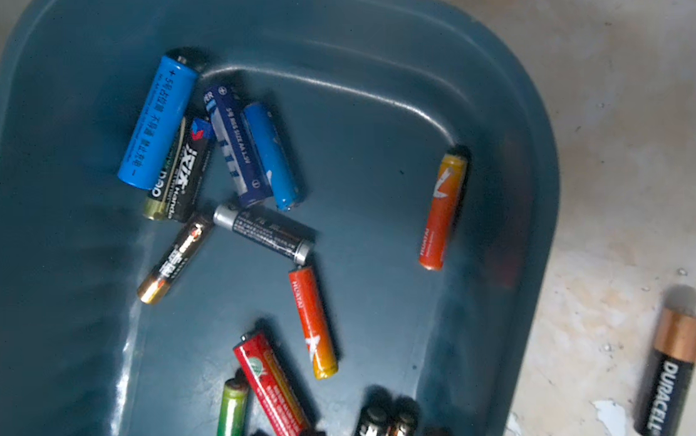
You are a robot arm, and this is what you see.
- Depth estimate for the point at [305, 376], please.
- 18.3 cm
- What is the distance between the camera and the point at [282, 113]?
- 17.7 cm
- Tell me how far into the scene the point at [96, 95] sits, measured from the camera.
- 14.7 cm
